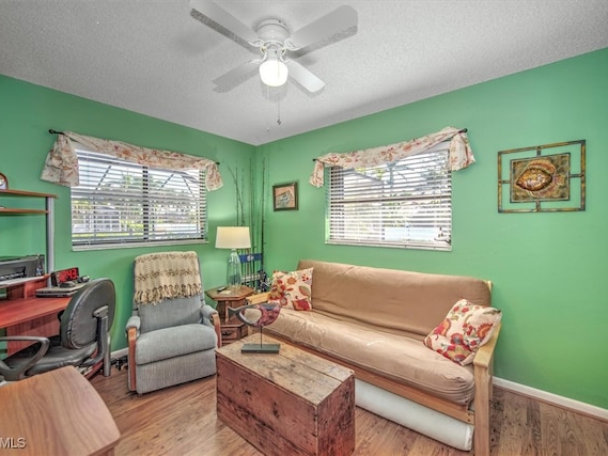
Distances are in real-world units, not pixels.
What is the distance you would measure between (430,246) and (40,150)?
11.5 ft

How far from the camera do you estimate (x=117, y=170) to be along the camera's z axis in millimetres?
2692

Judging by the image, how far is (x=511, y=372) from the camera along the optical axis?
7.35 ft

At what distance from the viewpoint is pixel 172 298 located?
267cm

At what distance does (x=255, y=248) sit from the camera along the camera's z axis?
3948 millimetres

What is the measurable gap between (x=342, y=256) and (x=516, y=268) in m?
1.54

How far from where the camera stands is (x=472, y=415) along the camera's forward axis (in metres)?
1.60

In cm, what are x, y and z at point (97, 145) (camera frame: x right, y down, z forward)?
(-191, -76, 246)

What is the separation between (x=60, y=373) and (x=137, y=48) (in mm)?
1918

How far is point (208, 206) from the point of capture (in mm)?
3443

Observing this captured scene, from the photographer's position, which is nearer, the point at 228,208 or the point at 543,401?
the point at 543,401

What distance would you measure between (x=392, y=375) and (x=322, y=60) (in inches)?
87.2

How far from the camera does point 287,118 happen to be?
3.01 meters

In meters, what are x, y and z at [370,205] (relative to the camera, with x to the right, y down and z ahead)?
(0.71, -0.24, 3.00)

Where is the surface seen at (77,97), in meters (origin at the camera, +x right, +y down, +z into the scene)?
(-2.06, -1.18, 2.40)

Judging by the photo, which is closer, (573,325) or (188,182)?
(573,325)

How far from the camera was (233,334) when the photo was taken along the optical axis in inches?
115

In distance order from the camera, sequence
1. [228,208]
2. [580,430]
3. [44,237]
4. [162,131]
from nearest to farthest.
[580,430]
[44,237]
[162,131]
[228,208]

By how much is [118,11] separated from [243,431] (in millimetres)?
2575

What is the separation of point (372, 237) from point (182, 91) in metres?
2.31

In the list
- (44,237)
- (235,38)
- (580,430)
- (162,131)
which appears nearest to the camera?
(235,38)

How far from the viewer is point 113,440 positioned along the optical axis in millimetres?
739
